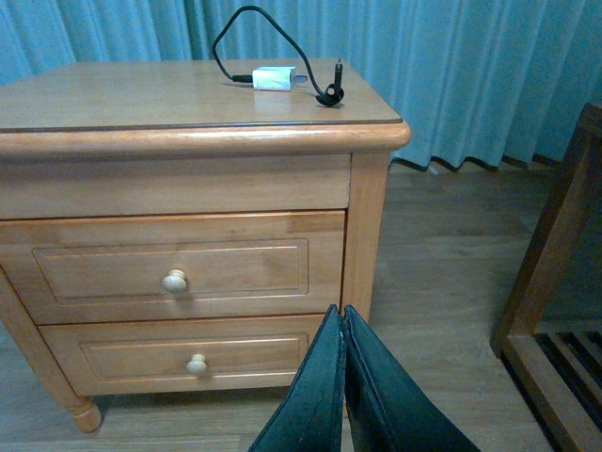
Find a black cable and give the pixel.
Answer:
(288, 38)

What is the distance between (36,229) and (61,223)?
28mm

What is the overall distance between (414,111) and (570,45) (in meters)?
0.52

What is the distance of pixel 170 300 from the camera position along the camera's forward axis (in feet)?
1.45

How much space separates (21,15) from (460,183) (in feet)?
4.65

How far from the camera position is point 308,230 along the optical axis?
39.9 centimetres

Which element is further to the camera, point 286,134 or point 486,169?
point 486,169

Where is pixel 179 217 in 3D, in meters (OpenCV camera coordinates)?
(-0.125, -0.013, 0.383)

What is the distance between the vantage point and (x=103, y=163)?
13.72 inches

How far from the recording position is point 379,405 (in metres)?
0.07

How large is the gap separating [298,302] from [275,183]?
16.1cm

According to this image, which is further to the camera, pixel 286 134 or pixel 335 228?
pixel 335 228

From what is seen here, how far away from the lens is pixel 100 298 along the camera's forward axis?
43.5 centimetres

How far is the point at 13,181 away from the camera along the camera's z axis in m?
0.35

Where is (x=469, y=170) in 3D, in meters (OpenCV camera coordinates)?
(0.649, -0.231, 1.437)

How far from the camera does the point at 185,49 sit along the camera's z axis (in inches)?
42.10

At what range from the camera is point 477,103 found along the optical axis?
1.30 metres

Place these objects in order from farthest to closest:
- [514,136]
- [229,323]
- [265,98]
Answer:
[514,136]
[229,323]
[265,98]
